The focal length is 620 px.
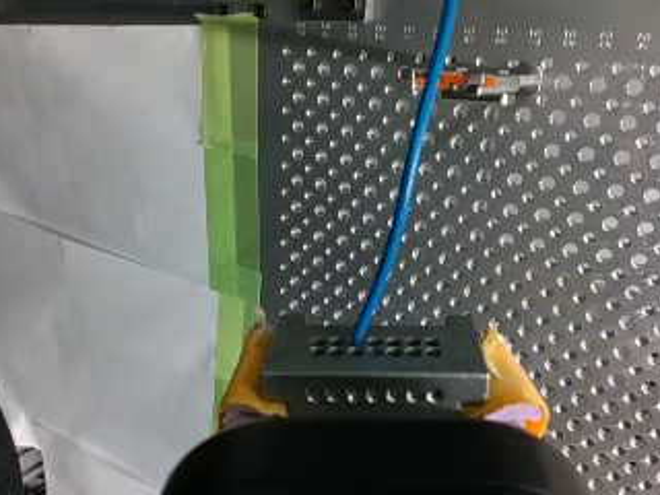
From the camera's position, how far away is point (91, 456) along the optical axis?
69.8cm

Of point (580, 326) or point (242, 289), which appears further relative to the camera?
point (242, 289)

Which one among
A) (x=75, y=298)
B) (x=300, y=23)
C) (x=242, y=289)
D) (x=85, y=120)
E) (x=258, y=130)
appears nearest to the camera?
(x=300, y=23)

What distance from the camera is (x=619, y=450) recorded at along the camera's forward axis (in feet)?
1.326

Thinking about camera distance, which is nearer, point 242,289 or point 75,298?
point 242,289

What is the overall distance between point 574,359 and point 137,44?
406 mm

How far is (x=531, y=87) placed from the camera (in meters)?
0.371

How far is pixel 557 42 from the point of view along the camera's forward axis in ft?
1.188

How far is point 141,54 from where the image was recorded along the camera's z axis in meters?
0.508

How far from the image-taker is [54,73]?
56.1cm

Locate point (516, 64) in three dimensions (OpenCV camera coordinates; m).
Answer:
(0.113, -0.111, 0.375)

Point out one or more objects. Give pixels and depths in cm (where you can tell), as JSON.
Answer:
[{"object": "blue cable", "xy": [405, 186]}, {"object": "dark grey connector", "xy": [376, 361]}, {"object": "orange-tipped clip", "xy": [467, 81], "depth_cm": 23.3}]

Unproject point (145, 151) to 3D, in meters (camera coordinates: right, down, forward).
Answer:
(-0.153, -0.080, 0.532)

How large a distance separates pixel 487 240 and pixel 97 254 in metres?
0.369

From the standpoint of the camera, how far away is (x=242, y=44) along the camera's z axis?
0.461 metres

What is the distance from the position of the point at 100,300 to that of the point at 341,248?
275 millimetres

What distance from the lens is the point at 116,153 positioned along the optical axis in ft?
1.801

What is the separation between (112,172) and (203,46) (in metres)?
0.150
